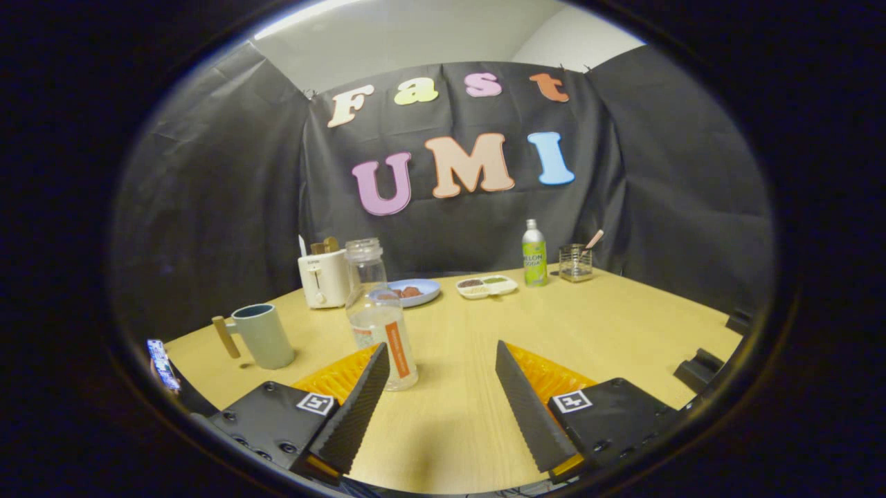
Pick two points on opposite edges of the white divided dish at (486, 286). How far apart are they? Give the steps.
True size ≈ 15.9 cm
Opposite edges: (457, 291), (515, 282)
Size in the image = sqrt((515 - 457)^2 + (291 - 282)^2) = 59 px
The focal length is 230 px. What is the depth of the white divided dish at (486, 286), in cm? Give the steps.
Distance from the camera = focal length * true size / size in the image = 230 * 15.9 / 59 = 62.0 cm
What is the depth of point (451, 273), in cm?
95.8
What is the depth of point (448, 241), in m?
0.937
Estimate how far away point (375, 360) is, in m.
0.117
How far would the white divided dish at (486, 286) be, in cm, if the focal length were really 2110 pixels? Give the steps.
Distance from the camera = focal length * true size / size in the image = 2110 * 15.9 / 59 = 568.6 cm
